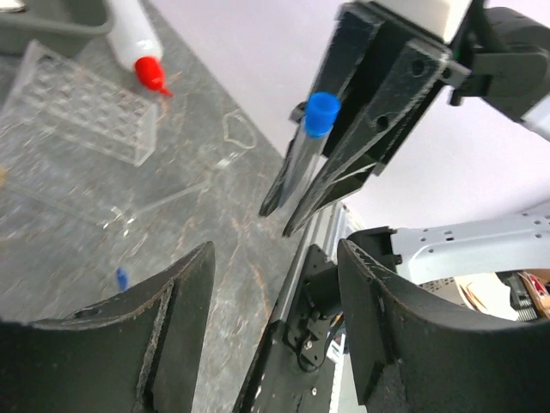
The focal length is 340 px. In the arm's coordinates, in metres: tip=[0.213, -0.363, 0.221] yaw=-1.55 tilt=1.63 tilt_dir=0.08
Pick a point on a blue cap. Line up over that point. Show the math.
Blue cap: pixel (323, 105)
Going straight down, the gripper lands at: (90, 369)
Error right in the picture ≈ -0.021 m (measured parallel to the ground, though from here the point appears right of the landing spot)
Error up in the picture ≈ 0.033 m
Picture right, in the arm's axes = (cos(yaw), sin(yaw)) = (cos(-1.55), sin(-1.55)) = (0.021, -1.000)
Picture up, in the arm's axes = (-sin(yaw), cos(yaw)) = (1.000, 0.021)
Move = error right × picture right + error up × picture up = -0.021 × (0.021, -1.000) + 0.033 × (1.000, 0.021) = (0.033, 0.022) m
Target = tip + move = (0.213, -0.363) + (0.033, 0.022) = (0.246, -0.341) m
Distance to move = √(0.033² + 0.022²) = 0.040 m
Already lined up (within 0.02 m)? 0.040 ≥ 0.02, so no
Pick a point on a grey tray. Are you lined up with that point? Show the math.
Grey tray: pixel (64, 25)
Going straight down, the gripper lands at: (90, 369)
Error right in the picture ≈ -0.159 m
Error up in the picture ≈ 0.263 m
Picture right, in the arm's axes = (cos(yaw), sin(yaw)) = (cos(-1.55), sin(-1.55)) = (0.021, -1.000)
Picture up, in the arm's axes = (-sin(yaw), cos(yaw)) = (1.000, 0.021)
Move = error right × picture right + error up × picture up = -0.159 × (0.021, -1.000) + 0.263 × (1.000, 0.021) = (0.260, 0.165) m
Target = tip + move = (0.213, -0.363) + (0.260, 0.165) = (0.473, -0.198) m
Distance to move = √(0.260² + 0.165²) = 0.308 m
Lined up (within 0.02 m)? 0.308 ≥ 0.02, so no
